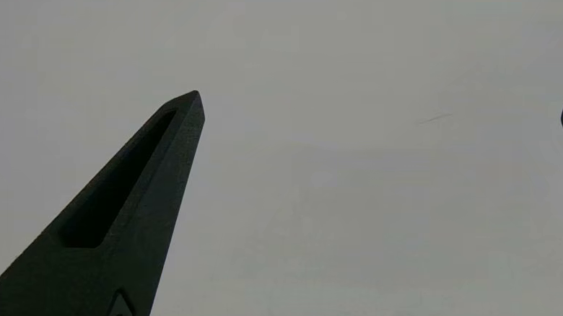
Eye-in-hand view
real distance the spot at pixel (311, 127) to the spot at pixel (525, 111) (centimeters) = 15.6
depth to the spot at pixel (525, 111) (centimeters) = 31.7
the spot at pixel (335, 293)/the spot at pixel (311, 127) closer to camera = spot at pixel (335, 293)
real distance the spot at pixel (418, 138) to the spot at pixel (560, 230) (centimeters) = 10.4
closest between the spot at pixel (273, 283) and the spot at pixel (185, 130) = spot at pixel (185, 130)
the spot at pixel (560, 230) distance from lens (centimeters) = 26.1
